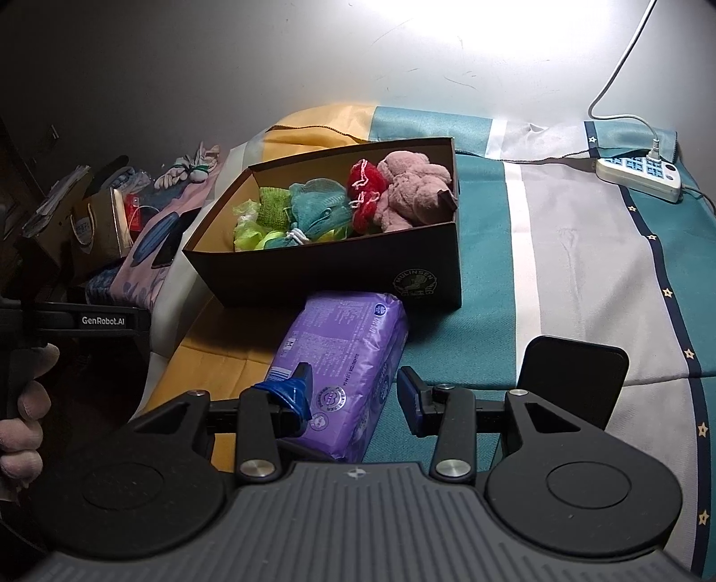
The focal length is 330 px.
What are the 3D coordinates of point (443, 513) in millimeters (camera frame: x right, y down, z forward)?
(14, 37, 44)

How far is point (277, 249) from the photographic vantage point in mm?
310

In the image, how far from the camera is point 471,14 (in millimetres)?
414

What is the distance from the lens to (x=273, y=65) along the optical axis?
604 mm

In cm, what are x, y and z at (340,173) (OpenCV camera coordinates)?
(-2.7, -17.4, 48.2)

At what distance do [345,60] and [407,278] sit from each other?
0.518 meters

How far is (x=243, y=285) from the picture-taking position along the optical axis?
1.257 feet

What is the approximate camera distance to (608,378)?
0.498ft

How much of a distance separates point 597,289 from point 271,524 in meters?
0.384

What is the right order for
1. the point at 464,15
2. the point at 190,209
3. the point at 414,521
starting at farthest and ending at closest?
the point at 190,209 → the point at 464,15 → the point at 414,521

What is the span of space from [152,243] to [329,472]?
0.776 meters

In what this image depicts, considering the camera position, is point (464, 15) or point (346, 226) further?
point (464, 15)

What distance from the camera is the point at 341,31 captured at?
1.681ft

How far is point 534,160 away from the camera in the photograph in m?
0.502

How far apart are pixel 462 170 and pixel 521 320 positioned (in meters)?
0.306

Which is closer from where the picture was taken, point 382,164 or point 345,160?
point 382,164

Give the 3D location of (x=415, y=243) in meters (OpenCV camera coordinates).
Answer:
(0.050, -0.040, 0.289)

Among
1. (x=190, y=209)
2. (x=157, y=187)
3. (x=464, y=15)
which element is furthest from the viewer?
(x=157, y=187)

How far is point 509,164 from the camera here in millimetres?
494

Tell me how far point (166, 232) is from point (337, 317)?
0.594 m

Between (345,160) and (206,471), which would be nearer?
(206,471)

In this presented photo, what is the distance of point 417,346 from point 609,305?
221 millimetres

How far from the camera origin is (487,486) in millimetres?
50
